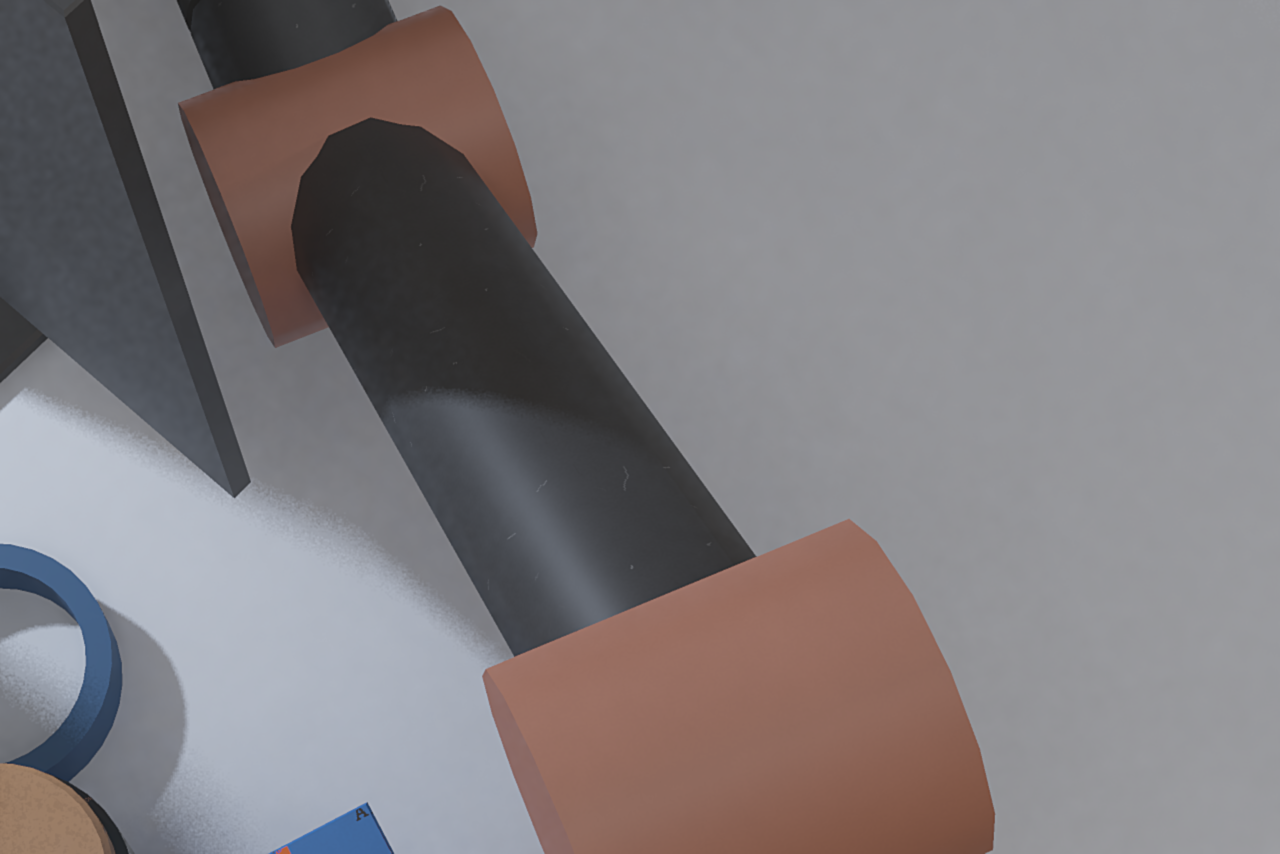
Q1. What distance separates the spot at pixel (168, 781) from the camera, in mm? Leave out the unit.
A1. 1022

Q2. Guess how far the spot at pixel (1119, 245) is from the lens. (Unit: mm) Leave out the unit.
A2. 1108

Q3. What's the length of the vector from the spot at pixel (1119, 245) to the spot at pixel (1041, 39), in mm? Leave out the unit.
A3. 97

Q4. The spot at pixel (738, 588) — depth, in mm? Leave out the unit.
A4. 628

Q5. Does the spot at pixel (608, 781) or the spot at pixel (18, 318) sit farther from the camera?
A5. spot at pixel (18, 318)

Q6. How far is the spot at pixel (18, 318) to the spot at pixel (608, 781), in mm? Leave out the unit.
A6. 549

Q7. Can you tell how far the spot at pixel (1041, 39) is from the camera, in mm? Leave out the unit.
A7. 1143

